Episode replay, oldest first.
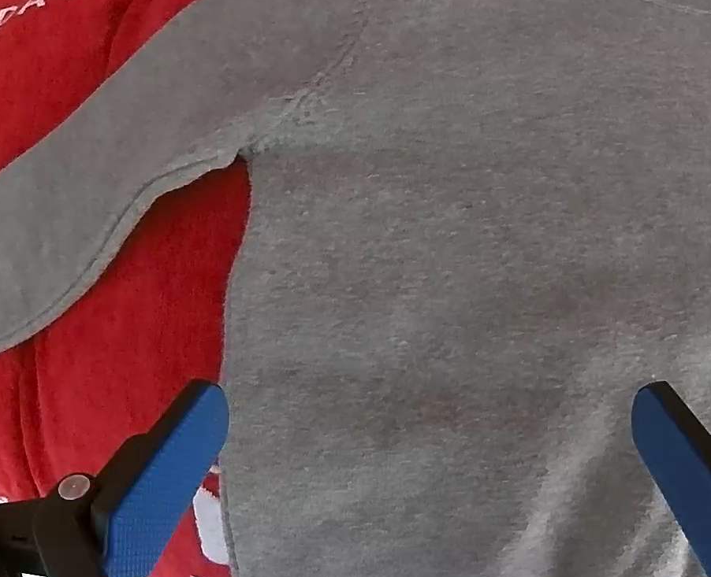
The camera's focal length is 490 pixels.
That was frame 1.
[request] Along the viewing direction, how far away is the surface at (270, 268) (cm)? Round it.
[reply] 22 centimetres or so.
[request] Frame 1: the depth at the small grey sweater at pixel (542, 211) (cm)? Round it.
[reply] It's 20 centimetres away.
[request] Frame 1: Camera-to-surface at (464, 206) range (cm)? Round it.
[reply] Somewhere near 21 centimetres.
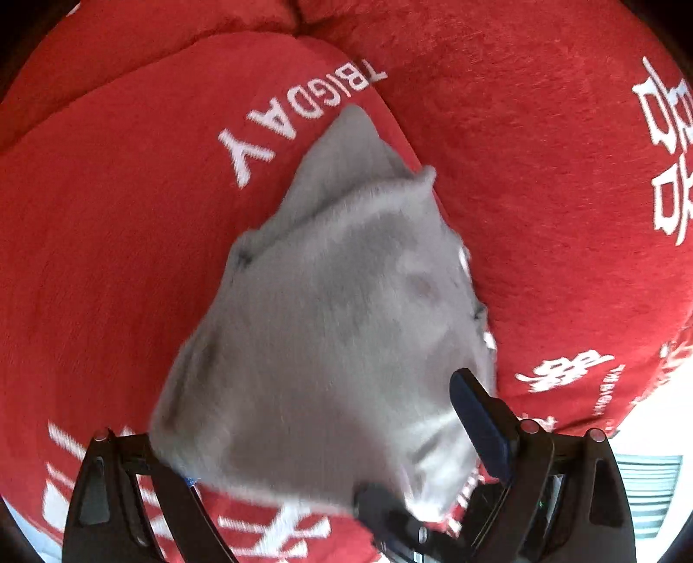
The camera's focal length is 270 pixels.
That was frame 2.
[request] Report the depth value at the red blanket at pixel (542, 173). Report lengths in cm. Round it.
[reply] I'd estimate 19 centimetres.
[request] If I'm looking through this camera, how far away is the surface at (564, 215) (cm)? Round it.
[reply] Close to 21 centimetres.
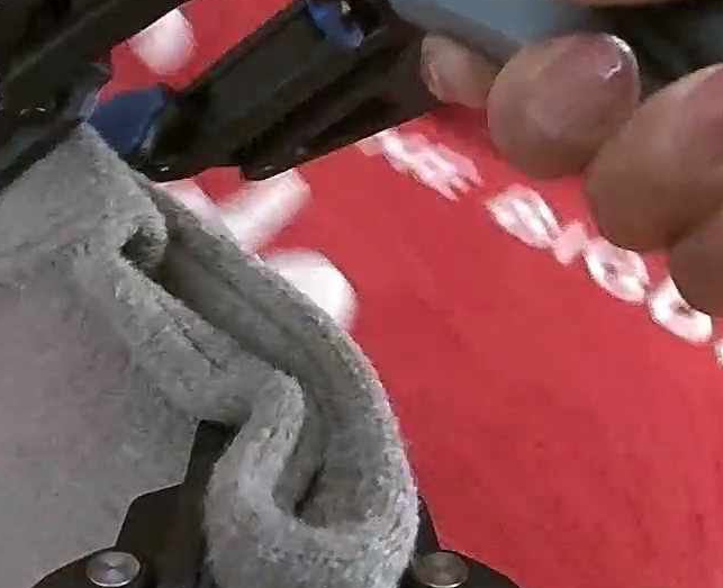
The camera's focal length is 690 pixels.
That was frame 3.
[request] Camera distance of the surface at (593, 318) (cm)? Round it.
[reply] Approximately 31 centimetres.
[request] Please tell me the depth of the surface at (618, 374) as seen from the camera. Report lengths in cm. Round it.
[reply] Estimated at 29 centimetres.
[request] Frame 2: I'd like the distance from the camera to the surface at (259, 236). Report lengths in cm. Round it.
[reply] Looks like 11 centimetres.
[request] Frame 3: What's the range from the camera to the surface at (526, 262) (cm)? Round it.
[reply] Estimated at 32 centimetres.
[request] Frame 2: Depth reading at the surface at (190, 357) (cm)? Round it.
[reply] 9 centimetres, roughly.
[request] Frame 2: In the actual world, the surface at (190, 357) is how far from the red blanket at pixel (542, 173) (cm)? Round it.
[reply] Around 31 centimetres, point to point.
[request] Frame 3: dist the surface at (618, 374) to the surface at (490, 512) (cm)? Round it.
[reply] The distance is about 9 centimetres.
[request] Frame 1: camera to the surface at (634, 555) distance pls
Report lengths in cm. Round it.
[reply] 18 centimetres or so.
